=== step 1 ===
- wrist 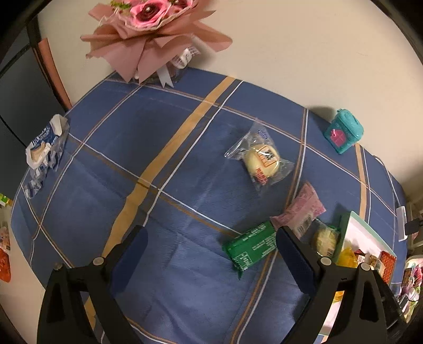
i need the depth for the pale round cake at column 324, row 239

Approximately 0.208 m.

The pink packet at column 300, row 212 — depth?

Maybe 0.211 m.

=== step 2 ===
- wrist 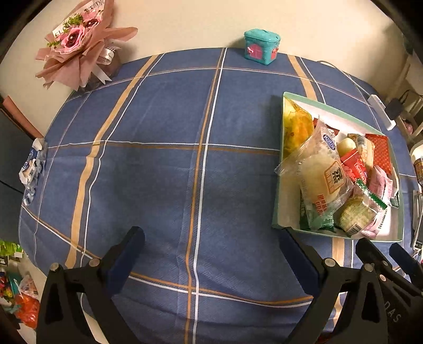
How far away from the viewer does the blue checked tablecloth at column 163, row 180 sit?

Maybe 0.229 m.

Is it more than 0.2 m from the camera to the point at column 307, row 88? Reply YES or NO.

YES

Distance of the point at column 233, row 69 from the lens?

0.316 m.

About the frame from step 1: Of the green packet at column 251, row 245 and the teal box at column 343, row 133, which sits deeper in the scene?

The teal box sits farther back.

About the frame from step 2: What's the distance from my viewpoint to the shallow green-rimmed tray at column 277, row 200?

Depth: 0.180 m.

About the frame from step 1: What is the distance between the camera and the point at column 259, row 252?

It's 0.195 m away.

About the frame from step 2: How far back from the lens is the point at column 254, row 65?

It's roughly 0.321 m from the lens.

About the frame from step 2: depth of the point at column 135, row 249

Maybe 0.086 m.

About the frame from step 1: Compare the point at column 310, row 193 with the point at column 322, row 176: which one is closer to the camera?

Pretty sure it's the point at column 310, row 193.

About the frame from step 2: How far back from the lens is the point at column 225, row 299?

Around 0.161 m.

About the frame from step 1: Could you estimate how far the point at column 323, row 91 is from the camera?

Its depth is about 0.304 m.

